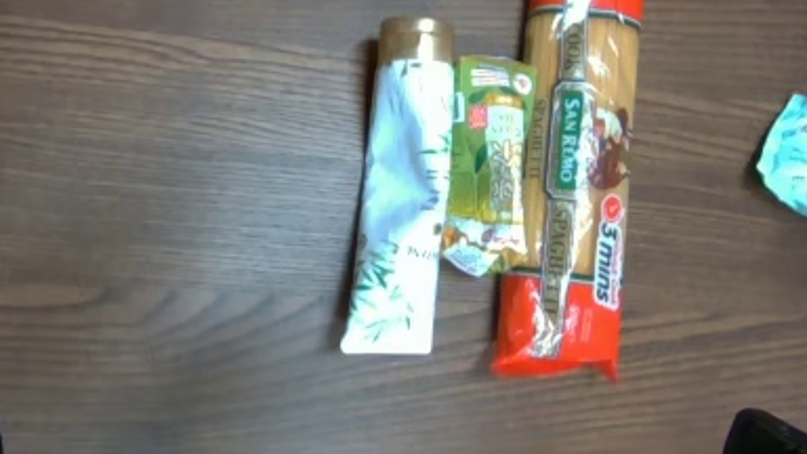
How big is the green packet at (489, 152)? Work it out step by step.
Actual size ≈ 13.8 cm
Opposite edges: (482, 274), (495, 58)
Size in the image = sqrt((495 - 482)^2 + (274 - 58)^2) = 216 px
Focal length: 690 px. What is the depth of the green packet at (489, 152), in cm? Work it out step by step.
Depth = focal length * actual size / size in the image = 690 * 13.8 / 216 = 44.1 cm
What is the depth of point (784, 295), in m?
0.52
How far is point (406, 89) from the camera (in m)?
0.42
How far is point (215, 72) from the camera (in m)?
0.44
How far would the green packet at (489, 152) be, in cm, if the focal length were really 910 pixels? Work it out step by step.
Depth = focal length * actual size / size in the image = 910 * 13.8 / 216 = 58.1 cm
